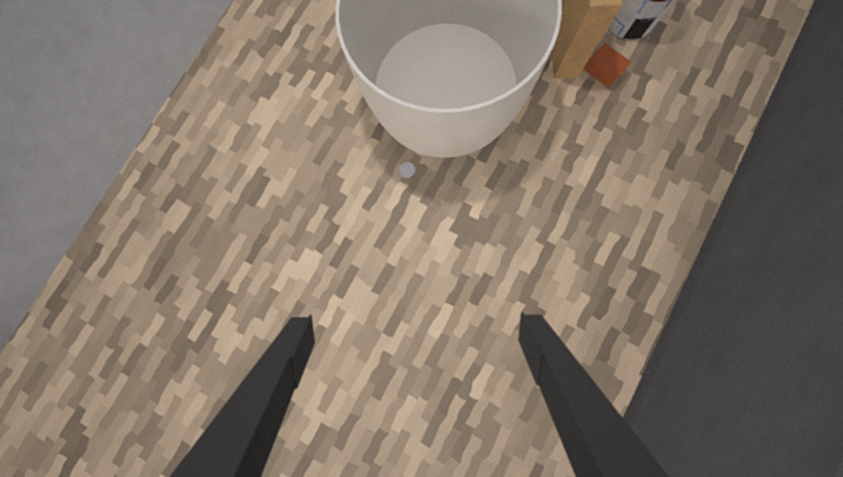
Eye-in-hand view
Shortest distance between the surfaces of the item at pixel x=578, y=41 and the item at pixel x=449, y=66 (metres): 0.040 m
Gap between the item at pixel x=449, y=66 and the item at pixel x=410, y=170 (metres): 0.018 m
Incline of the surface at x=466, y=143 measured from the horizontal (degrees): 85 deg
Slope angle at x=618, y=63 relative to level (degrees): 0 deg
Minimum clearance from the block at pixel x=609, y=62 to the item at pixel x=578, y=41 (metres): 0.010 m
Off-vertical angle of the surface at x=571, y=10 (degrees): 0 deg
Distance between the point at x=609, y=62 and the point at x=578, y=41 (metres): 0.091 m
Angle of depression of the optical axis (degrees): 81 deg
